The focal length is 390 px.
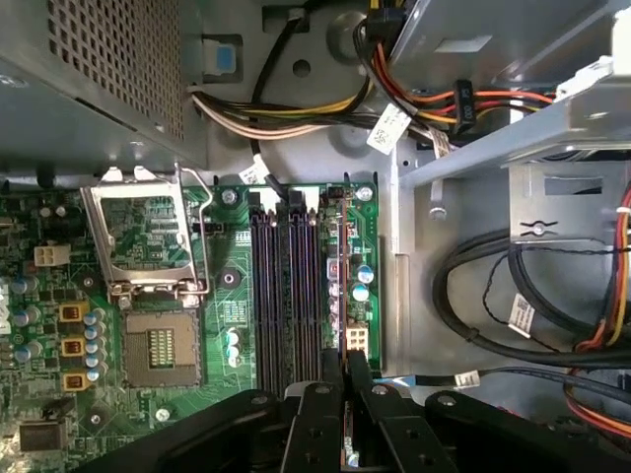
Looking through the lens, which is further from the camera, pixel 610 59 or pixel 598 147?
pixel 598 147

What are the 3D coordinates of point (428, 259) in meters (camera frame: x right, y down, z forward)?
(0.065, 0.011, 0.226)

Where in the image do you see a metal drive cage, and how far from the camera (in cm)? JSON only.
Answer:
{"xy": [493, 148], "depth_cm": 10.5}

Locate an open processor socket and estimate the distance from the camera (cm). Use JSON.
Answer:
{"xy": [158, 340], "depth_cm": 20.7}

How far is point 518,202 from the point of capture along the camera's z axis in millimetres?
169

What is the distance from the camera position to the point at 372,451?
0.099 meters

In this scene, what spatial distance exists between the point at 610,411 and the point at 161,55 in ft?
0.980

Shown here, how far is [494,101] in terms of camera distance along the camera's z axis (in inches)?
7.59

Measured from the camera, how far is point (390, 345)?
224 mm

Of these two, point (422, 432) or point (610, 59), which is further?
point (422, 432)

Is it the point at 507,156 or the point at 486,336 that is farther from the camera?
the point at 486,336

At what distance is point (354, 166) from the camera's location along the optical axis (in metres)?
0.218

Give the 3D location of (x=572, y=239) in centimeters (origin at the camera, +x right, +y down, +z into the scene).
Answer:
(11.2, -0.1, 16.9)

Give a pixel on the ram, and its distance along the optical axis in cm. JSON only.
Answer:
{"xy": [341, 281], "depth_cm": 20.3}

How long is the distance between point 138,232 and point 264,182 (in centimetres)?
7.2

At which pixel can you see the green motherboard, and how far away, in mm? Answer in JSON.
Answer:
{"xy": [227, 285], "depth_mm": 208}

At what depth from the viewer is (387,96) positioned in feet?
0.539

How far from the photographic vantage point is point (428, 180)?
0.174 meters

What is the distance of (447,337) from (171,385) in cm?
15.8

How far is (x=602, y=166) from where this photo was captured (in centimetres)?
16.9

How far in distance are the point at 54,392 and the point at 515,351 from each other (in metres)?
0.249
